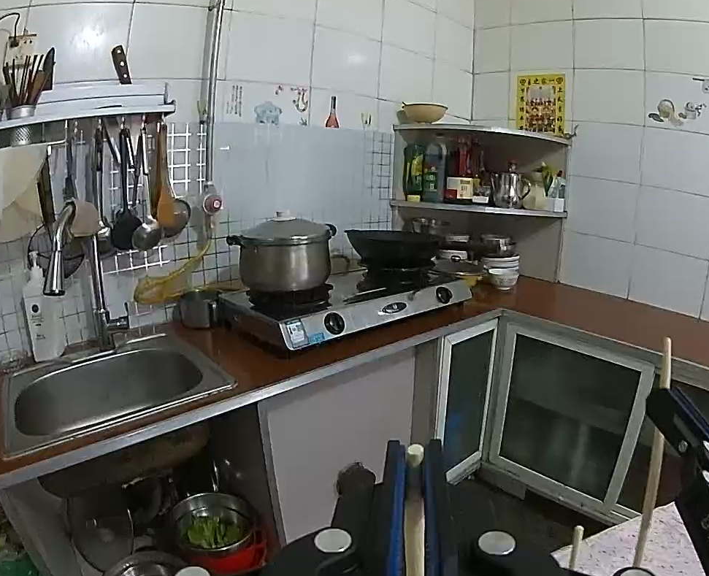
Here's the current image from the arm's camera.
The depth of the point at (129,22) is 102.9 centimeters.
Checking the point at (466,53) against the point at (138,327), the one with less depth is the point at (138,327).
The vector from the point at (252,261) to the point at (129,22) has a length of 83.0 centimeters.
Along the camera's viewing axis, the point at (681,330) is 125.1 centimeters out.
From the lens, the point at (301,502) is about 108.8 centimeters away.
